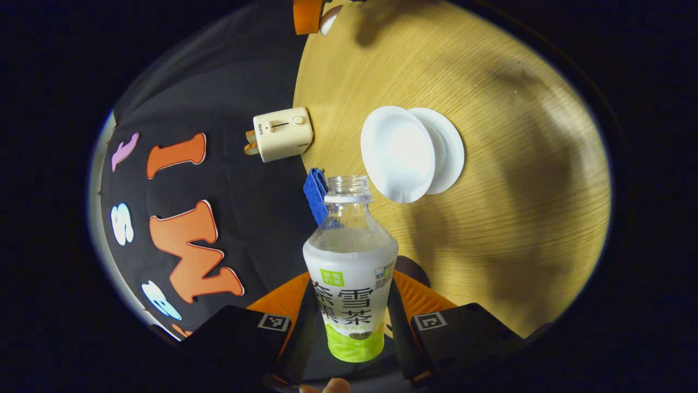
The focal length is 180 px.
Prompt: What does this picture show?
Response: It is a wide-angle view of a gripper holding an uncapped drink bottle near a wood-grain tabletop with white dishware on it.

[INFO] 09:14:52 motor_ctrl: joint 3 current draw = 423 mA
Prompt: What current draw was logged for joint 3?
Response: 423 mA

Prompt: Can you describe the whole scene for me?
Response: A gripper with dark and orange fingers holds an open plastic bottle with a white and green label over a round wood-grain surface. White dishware, a small cream toaster and a blue item are nearby. Off to the left, orange, white and pink letter shapes lie on a dark background.

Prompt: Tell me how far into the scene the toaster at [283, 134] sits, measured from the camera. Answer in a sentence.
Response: It's roughly 422 millimeters from the lens.

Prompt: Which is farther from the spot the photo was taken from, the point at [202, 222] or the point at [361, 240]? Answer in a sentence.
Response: The point at [202, 222] is the more distant one.

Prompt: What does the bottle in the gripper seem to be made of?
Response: Clear plastic

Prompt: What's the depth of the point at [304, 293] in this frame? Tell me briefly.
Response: About 100 millimeters.

